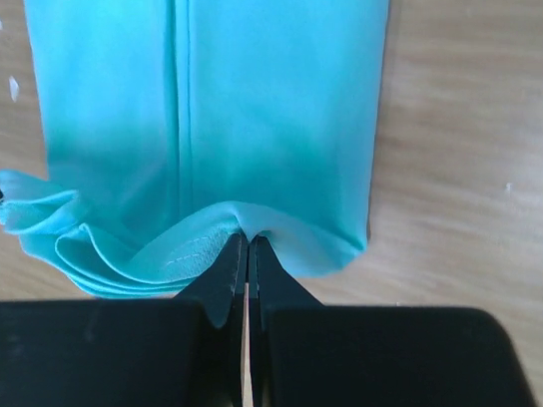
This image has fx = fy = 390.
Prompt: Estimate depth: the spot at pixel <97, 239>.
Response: The depth is 218 millimetres.

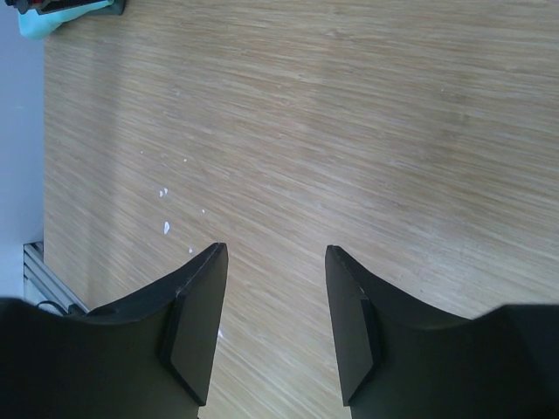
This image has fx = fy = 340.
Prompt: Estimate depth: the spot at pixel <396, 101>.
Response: The depth is 238 millimetres.

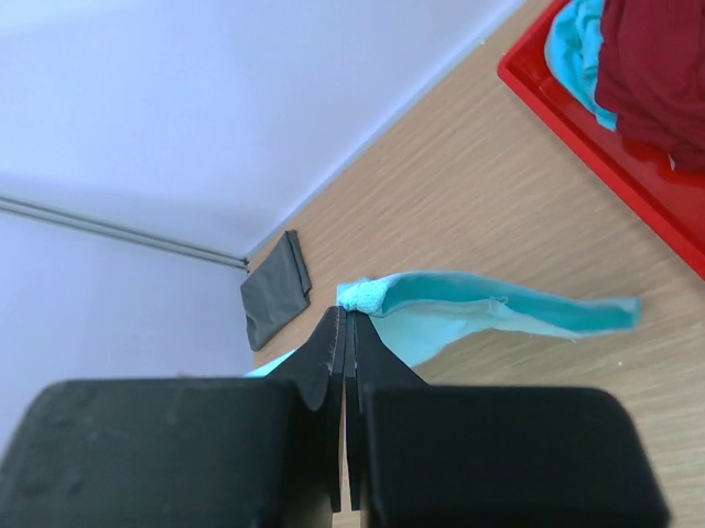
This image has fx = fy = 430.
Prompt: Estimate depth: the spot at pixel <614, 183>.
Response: The depth is 419 millimetres.

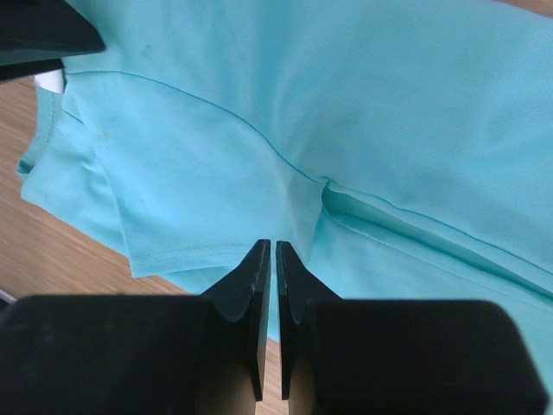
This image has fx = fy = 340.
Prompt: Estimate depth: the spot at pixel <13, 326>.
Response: The depth is 33 millimetres.

